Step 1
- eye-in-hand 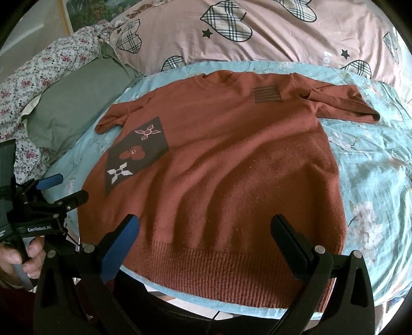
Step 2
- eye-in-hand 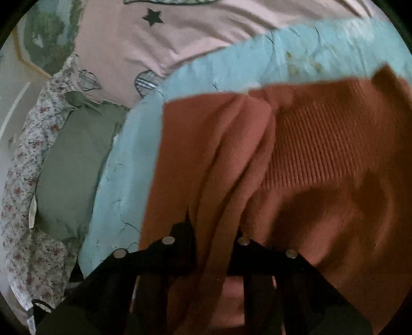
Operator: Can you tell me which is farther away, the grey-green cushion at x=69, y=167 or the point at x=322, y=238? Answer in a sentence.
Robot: My answer is the grey-green cushion at x=69, y=167.
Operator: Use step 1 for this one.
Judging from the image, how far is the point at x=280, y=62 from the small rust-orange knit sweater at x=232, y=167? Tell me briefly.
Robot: approx 0.515 m
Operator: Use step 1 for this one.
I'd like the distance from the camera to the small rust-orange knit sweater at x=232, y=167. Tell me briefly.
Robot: Close to 0.219 m.
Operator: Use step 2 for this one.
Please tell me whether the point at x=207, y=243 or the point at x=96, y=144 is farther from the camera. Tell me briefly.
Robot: Looks like the point at x=96, y=144.
